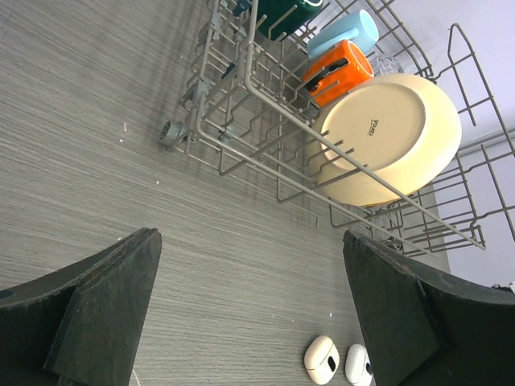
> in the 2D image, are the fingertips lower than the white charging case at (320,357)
No.
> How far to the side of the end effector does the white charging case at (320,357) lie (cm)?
Measured sideways from the fingers, the position of the white charging case at (320,357) is 7.9 cm right.
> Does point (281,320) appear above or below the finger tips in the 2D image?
In the 2D image, point (281,320) is below the finger tips.
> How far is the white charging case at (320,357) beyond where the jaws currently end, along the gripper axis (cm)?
Depth-wise, along the approach, the white charging case at (320,357) lies in front of the fingers by 0.9 cm.
